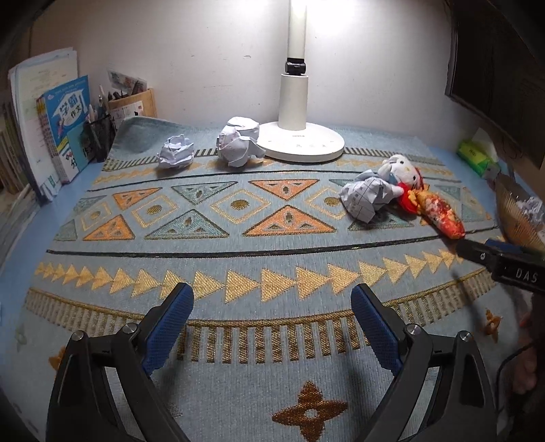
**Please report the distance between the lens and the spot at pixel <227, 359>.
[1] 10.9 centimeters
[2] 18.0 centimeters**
1

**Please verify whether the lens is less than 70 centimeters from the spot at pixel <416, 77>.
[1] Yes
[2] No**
1

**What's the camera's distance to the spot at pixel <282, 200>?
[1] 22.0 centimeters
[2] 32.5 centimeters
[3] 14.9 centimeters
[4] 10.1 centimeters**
1

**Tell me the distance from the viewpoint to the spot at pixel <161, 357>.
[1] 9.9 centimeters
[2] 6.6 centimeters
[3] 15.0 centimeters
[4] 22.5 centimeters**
2

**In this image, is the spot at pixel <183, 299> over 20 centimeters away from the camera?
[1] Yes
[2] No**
2

